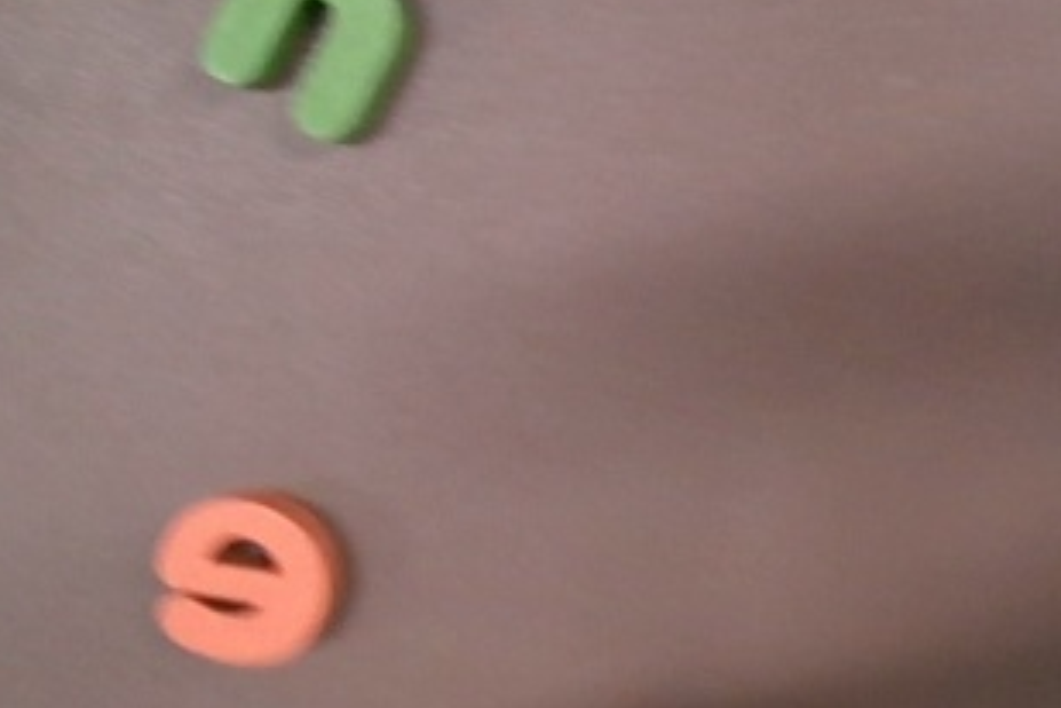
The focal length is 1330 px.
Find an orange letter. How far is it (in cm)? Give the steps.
Position in the image: (245, 565)
Opposite edges: (163, 579), (341, 579)
Apparent span = 341 - 163 = 178 px
Actual span ≈ 2.7 cm
Distance from the camera = focal length × actual span / apparent span = 1330 × 2.7 / 178 = 20.2 cm
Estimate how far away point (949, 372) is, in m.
0.20
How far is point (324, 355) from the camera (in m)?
0.20
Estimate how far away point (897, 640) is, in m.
0.20
